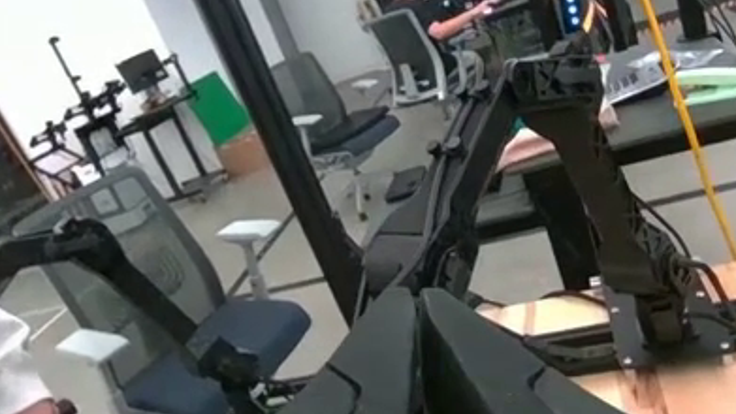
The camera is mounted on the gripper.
Work out how far the spot at 561,330 is from the camera's viewpoint.
2.8 ft or so.

What's the distance to the spot at 317,281 from the camera position?
Its depth is about 11.3 ft.

the spot at 618,12 vs the spot at 275,362, which is further away
The spot at 275,362 lies farther out.

Estimate the camera's range to the spot at 181,125.
About 17.2 ft.

what is distance of the spot at 349,49 to the camera
Depth: 17.5 ft.

